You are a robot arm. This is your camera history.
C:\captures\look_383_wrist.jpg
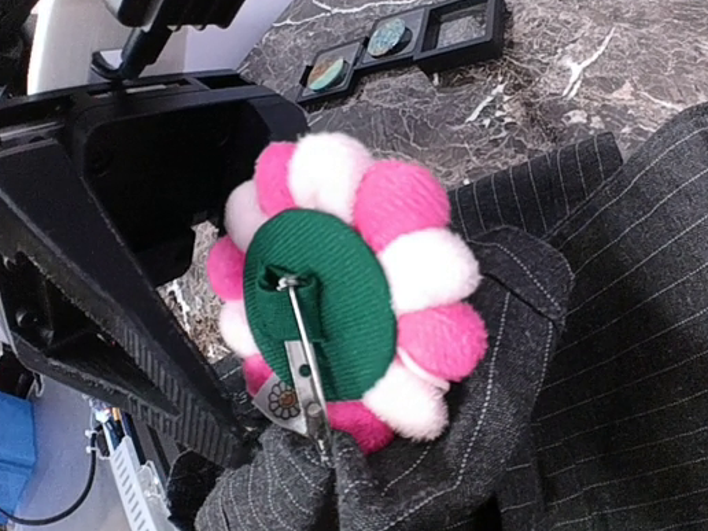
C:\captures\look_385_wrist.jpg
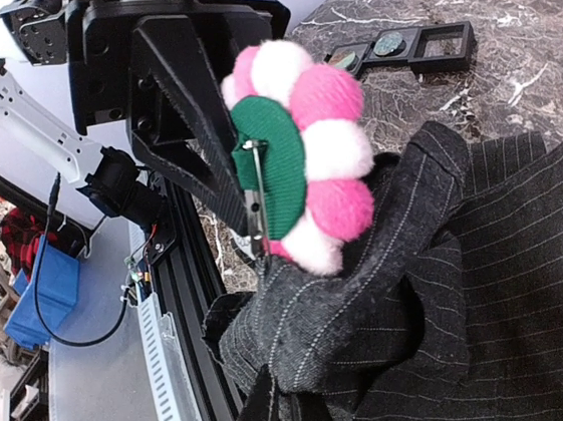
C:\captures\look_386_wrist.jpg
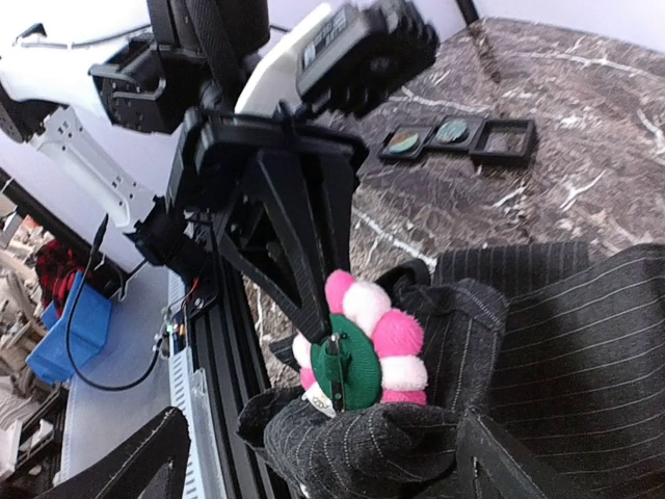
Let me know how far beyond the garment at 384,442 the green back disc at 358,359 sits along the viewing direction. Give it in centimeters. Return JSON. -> {"value_cm": 2.4}
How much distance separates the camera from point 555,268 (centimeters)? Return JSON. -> {"value_cm": 24.2}
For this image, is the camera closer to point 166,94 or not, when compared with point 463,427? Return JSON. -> {"value": false}
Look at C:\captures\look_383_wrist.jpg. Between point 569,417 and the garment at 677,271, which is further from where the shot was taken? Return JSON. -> {"value": "point 569,417"}
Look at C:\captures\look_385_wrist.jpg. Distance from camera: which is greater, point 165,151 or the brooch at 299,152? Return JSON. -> {"value": "point 165,151"}
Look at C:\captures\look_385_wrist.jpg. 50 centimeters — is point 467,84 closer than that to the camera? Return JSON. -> {"value": true}
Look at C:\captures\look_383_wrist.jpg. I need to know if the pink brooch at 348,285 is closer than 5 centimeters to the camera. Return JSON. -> {"value": false}
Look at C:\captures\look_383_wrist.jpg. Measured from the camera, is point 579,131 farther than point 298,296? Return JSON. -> {"value": true}
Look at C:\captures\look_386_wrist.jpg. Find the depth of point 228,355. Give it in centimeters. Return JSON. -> {"value_cm": 41.8}
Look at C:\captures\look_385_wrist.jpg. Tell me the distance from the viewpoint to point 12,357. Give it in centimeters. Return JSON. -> {"value_cm": 182.5}
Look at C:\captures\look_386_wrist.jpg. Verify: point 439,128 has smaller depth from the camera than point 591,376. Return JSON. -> {"value": false}
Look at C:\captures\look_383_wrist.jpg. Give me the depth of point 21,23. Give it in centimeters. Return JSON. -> {"value_cm": 12.1}
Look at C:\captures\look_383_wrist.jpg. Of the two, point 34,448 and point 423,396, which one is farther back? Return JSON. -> {"value": "point 34,448"}
